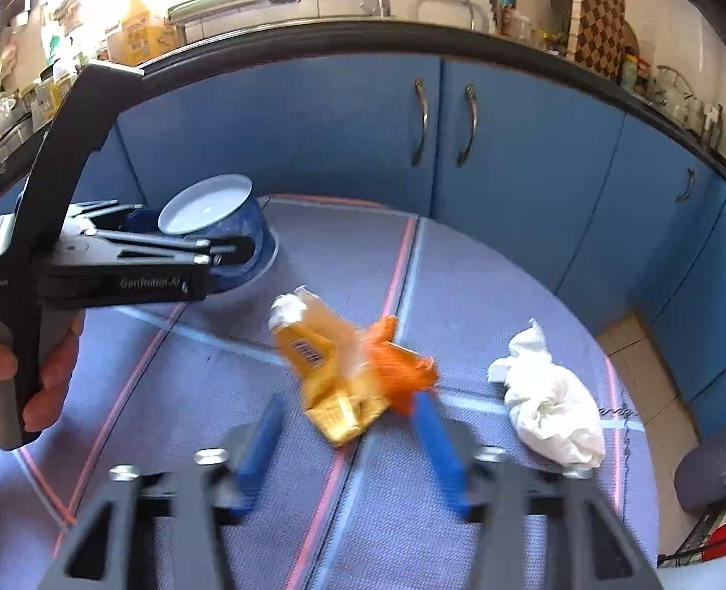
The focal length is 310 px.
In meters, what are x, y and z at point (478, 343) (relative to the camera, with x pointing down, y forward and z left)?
(0.029, 0.177, -0.071)

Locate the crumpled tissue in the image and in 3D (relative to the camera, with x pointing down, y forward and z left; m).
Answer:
[551,409], at (0.054, 0.123, -0.094)

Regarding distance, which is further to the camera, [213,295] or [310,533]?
[213,295]

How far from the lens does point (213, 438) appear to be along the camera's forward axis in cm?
13.8

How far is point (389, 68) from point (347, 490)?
0.368 m

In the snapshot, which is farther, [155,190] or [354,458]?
[155,190]

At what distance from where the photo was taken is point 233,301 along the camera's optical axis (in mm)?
205

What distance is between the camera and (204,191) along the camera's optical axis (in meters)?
0.200

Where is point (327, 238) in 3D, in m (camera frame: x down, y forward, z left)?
(-0.046, 0.248, 0.029)

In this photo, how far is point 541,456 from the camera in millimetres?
127

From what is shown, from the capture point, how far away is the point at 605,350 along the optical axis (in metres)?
0.840

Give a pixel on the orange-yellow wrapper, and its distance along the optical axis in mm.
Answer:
(350, 374), 143 mm

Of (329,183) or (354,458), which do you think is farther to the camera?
(329,183)

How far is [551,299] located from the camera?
0.200 metres

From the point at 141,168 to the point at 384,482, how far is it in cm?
39.2

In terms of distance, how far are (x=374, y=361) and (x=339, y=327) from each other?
24mm

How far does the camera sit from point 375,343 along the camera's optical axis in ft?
0.479

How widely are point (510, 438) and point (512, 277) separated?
124 mm

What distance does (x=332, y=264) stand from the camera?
227mm
